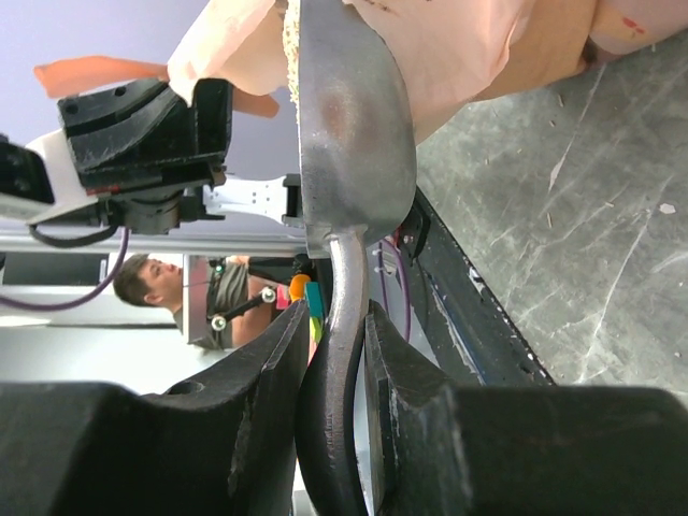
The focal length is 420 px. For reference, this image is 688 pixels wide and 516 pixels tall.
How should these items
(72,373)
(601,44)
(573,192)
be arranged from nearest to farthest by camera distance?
(601,44), (573,192), (72,373)

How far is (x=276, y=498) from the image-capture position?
91mm

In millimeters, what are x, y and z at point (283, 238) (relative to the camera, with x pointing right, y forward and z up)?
(-145, 895, 37)

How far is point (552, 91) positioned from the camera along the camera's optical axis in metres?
0.295

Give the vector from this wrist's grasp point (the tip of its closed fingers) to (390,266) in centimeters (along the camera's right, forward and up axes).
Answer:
(6.0, 45.2, 0.4)

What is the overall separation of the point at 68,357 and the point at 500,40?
140.58 inches

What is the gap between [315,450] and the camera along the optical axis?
104 mm

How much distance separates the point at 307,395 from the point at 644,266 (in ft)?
0.663

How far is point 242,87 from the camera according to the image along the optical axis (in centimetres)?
22.9

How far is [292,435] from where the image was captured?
111 millimetres

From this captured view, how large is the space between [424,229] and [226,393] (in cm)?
43.7

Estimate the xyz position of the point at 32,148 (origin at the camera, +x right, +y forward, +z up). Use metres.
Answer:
(-0.218, 0.286, 0.073)

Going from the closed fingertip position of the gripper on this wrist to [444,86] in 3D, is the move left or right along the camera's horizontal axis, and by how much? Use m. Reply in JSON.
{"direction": "right", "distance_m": 0.044}

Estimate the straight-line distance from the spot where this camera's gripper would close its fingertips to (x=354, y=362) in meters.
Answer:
0.034

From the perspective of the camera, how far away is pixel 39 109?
2.196 ft

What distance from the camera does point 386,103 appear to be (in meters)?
0.137

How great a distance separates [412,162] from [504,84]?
0.135 meters

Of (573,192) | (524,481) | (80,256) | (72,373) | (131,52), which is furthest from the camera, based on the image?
(72,373)

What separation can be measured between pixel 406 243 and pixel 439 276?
8.0 cm

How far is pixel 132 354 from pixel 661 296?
3.408 m

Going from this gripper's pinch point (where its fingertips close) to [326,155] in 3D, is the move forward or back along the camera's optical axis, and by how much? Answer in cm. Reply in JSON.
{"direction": "back", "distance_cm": 2.1}

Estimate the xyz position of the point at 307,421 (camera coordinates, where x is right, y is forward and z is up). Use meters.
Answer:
(-0.011, 0.108, -0.042)

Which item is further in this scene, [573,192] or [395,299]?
[395,299]

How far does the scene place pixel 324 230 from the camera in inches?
5.41

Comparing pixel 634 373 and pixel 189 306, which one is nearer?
pixel 634 373

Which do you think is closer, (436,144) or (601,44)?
(601,44)

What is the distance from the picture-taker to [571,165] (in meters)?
0.276
